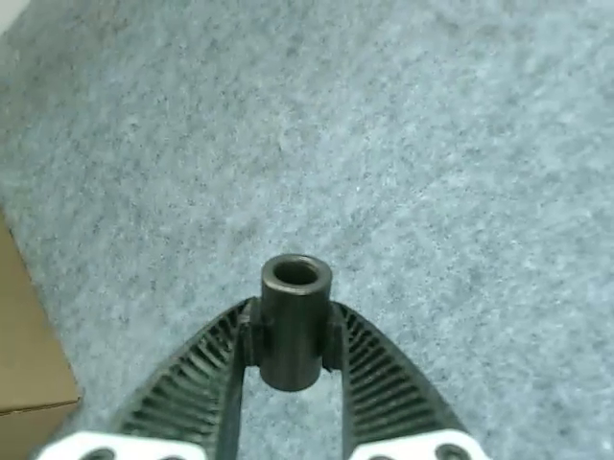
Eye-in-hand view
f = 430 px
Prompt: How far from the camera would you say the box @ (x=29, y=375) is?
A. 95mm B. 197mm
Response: B

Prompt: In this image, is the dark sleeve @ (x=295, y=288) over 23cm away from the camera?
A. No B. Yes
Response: A

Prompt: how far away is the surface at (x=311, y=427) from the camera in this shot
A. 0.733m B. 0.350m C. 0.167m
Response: C

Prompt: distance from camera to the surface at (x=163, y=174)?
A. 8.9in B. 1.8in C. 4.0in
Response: A

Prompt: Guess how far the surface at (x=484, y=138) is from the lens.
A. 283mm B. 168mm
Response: B

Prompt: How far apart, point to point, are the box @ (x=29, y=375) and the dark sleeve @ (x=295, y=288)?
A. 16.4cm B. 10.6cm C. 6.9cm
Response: A

